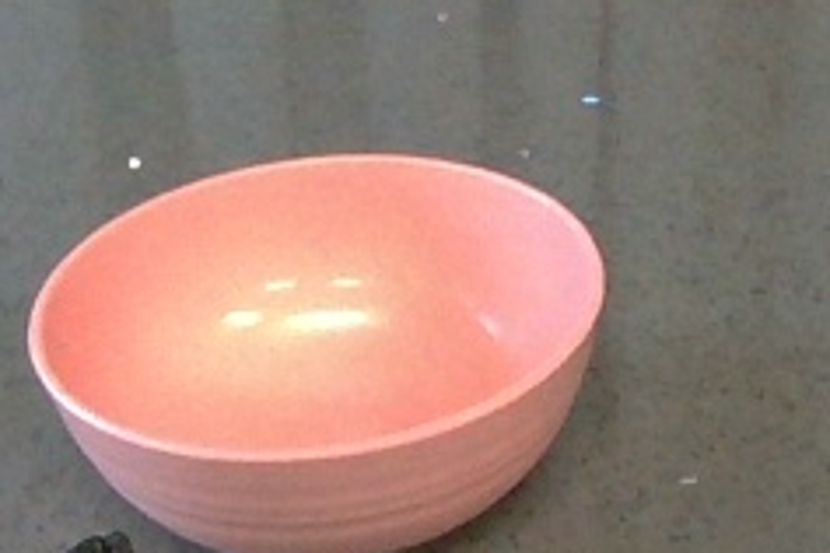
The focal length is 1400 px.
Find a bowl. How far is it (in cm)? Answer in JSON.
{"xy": [313, 358], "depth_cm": 38.9}
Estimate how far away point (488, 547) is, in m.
0.331
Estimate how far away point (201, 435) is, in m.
0.361
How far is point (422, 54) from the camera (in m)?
0.597
